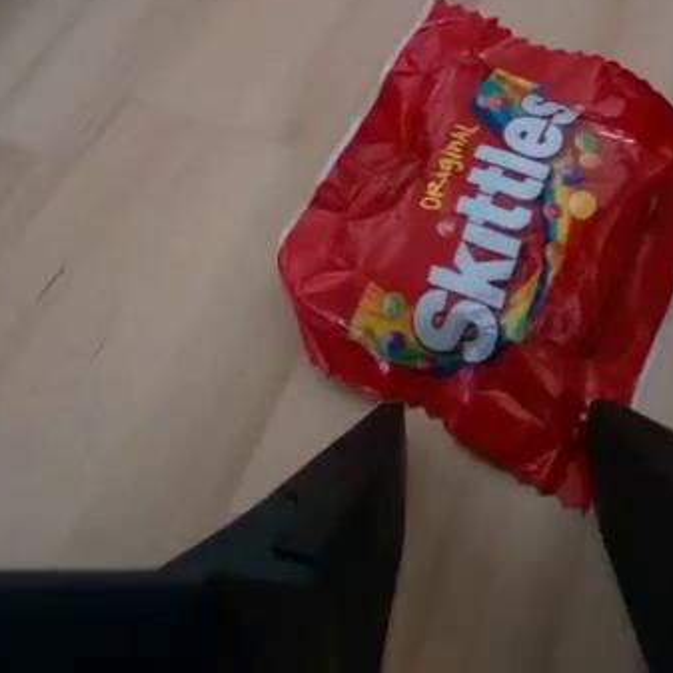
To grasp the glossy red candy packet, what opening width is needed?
6.8 centimetres
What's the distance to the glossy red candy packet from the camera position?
10.9 centimetres
